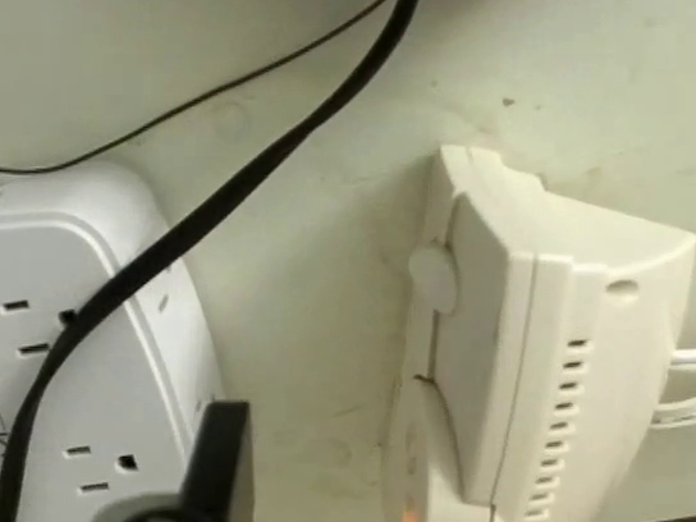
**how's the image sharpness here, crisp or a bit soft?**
A bit soft

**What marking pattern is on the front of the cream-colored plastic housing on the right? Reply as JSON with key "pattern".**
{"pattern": "a row of short dark slots"}

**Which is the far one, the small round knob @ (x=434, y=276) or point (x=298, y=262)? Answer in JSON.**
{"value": "point (x=298, y=262)"}

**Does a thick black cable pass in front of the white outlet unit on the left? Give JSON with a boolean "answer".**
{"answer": true}

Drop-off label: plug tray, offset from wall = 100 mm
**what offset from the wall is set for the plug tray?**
The plug tray offset from the wall is 100 mm.

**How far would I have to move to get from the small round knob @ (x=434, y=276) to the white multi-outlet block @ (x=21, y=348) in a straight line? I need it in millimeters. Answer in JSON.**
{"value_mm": 107}

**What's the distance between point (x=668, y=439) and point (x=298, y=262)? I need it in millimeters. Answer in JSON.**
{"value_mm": 124}

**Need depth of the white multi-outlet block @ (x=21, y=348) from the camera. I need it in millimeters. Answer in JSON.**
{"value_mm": 238}

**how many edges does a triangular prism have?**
Nine edges

